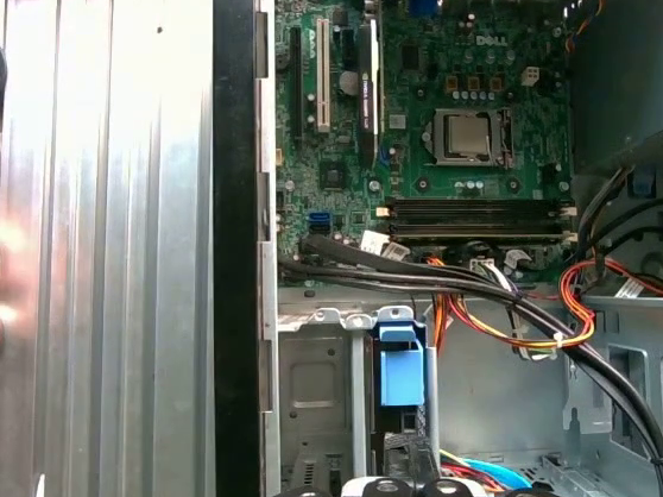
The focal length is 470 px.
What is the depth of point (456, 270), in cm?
31.7
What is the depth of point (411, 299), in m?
0.322
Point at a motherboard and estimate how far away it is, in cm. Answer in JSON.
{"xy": [423, 125], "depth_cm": 37.7}
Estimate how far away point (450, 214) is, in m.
0.369
